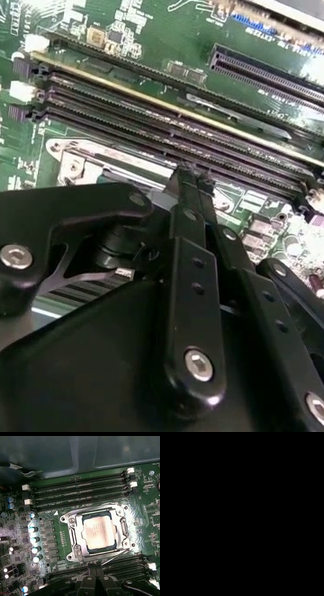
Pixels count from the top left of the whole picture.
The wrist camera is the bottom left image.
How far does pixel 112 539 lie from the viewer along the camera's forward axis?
7.23 inches

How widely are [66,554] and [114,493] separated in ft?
0.371

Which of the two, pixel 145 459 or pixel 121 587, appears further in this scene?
pixel 145 459

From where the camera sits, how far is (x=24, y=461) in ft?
0.506

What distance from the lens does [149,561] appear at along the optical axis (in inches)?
6.75

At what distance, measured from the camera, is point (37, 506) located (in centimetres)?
19.2

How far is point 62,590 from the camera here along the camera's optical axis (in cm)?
9.4

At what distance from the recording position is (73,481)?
19.5 cm

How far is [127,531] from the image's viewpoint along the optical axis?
18.7 centimetres

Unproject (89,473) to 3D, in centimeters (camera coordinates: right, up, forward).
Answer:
(1.5, 6.4, 19.8)

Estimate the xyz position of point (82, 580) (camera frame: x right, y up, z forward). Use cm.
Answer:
(0.2, -5.2, 10.6)

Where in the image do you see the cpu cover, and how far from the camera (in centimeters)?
(75,536), 18.7 centimeters

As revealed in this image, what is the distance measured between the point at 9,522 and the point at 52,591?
0.454 ft

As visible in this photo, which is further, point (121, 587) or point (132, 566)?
point (132, 566)

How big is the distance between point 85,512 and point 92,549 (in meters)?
0.053

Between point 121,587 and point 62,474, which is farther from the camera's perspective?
point 62,474

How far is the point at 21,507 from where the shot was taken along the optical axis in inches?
7.70

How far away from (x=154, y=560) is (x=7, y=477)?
0.772ft
